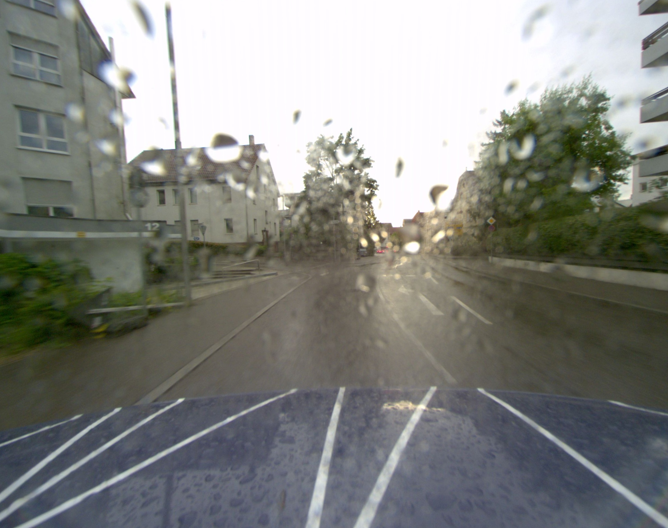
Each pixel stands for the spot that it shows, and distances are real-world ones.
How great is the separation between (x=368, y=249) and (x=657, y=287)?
152 feet

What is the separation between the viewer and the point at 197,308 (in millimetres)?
7760

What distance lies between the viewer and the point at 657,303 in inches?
272

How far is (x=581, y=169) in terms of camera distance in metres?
15.3

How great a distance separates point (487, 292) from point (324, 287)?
6367mm

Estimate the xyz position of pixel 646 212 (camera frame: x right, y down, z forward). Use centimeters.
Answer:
(917, -149, 751)

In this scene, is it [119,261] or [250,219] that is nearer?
[119,261]

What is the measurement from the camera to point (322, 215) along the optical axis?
31.5m

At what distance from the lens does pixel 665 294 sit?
6.96m

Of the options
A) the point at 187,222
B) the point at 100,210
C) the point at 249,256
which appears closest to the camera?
the point at 100,210

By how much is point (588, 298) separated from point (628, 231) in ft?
7.77

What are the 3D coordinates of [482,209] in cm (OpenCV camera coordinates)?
(1842, -677, 3236)

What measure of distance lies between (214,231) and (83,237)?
18668 mm

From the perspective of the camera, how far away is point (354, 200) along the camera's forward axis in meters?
28.1

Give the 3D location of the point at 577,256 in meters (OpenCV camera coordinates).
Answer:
(9.48, -0.29, 10.13)

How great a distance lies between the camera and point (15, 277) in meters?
4.97

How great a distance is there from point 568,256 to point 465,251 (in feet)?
96.9

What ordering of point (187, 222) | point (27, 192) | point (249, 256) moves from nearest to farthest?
point (27, 192)
point (249, 256)
point (187, 222)

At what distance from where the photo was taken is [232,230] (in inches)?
1261

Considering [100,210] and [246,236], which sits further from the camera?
[246,236]

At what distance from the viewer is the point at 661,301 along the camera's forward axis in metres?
6.92

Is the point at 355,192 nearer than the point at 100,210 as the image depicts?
No

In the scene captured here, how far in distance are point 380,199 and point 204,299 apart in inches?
960
